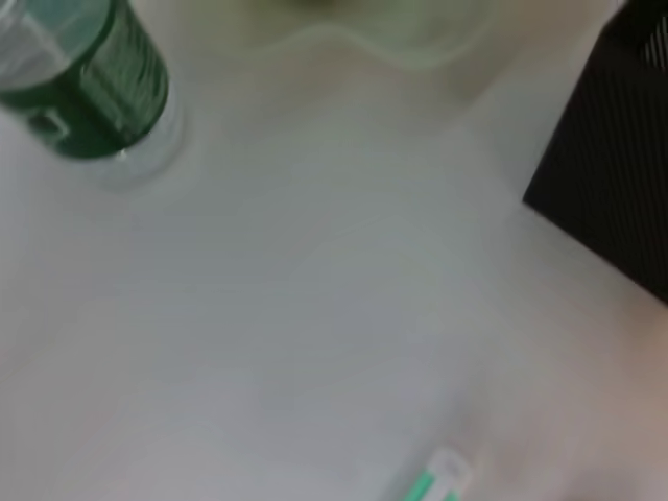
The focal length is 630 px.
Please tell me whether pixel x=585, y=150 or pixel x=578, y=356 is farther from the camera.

pixel x=578, y=356

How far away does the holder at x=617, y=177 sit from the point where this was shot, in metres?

0.197

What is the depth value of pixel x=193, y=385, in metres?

0.251

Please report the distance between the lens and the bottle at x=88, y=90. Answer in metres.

0.218

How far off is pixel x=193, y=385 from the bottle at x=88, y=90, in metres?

0.117

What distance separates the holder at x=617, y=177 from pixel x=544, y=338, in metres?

0.073

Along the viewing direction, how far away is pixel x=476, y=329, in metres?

0.247

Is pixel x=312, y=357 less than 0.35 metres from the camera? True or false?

True.

